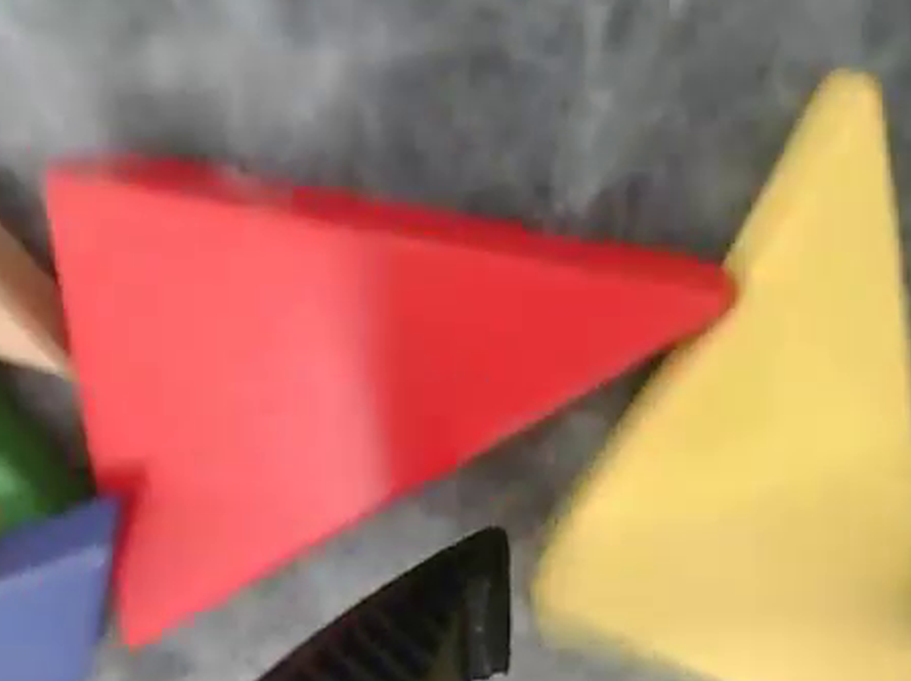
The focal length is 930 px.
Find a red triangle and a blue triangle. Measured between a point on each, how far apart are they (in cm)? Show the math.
Red triangle: pixel (293, 354), depth ≈ 9.9 cm
Blue triangle: pixel (3, 628), depth ≈ 11.6 cm
Gap in the image plane ≈ 5.2 cm
Depth gap = 11.6 − 9.9 = 1.7 cm
Total distance = √(gap in the image plane² + depth gap²) = √(5.2² + 1.7²) = 5.5 cm
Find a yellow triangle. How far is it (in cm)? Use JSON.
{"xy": [744, 542], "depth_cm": 11.1}
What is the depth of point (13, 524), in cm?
11.4
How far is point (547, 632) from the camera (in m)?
0.132
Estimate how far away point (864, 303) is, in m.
0.095
